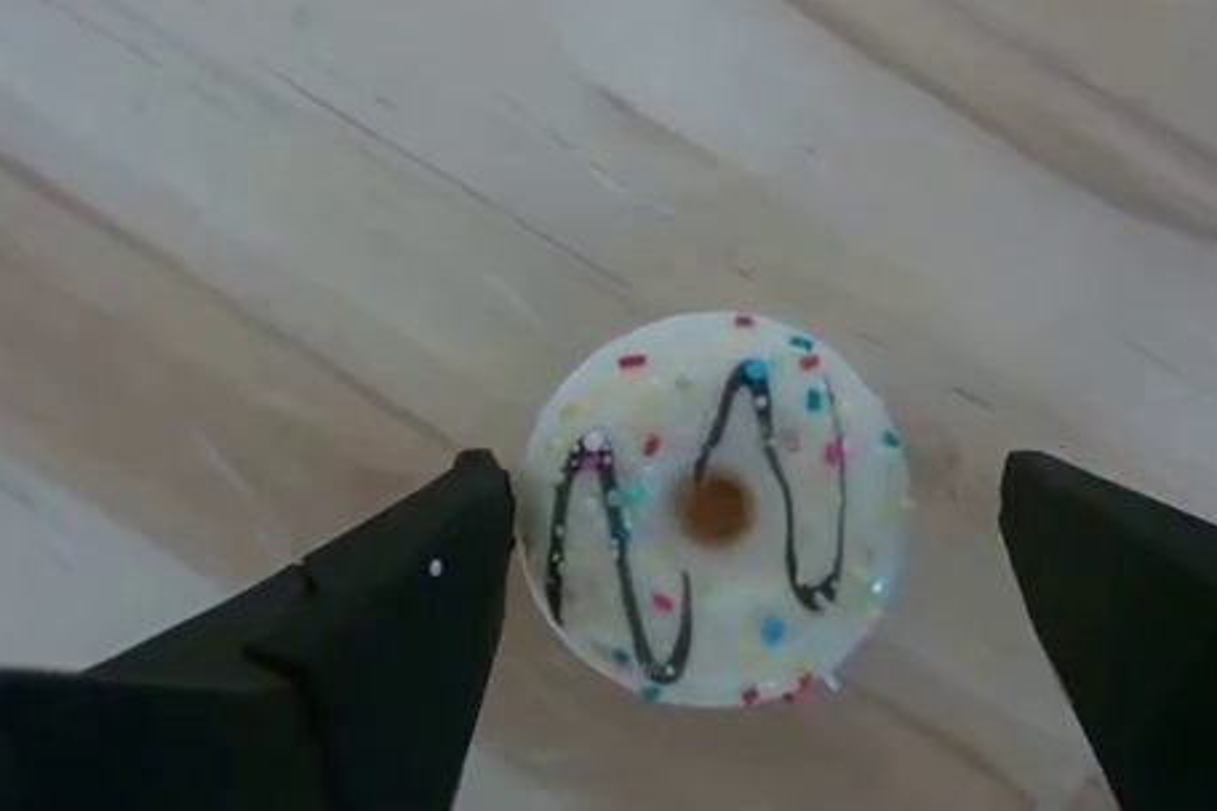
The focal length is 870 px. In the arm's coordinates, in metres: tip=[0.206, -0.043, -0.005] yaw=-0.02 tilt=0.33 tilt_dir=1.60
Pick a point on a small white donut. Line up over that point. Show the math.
Small white donut: pixel (716, 508)
Going straight down, the gripper lands at: (762, 488)
Offset right in the picture: about -0.005 m
Offset up in the picture: about -0.002 m
Picture right, in the arm's axes = (cos(yaw), sin(yaw)) = (cos(-0.02), sin(-0.02)) = (1.000, -0.020)
Picture up, in the arm's axes = (-sin(yaw), cos(yaw)) = (0.020, 1.000)
Move = offset right * picture right + offset up * picture up = -0.005 * (1.000, -0.020) + (-0.002) * (0.020, 1.000) = (-0.005, -0.002) m
New position = tip + move = (0.206, -0.043) + (-0.005, -0.002) = (0.201, -0.045) m
Distance to move = sqrt((-0.005)^2 + (-0.002)^2) = 0.005 m
Lined up already (within 0.02 m)? 0.005 < 0.02, so yes
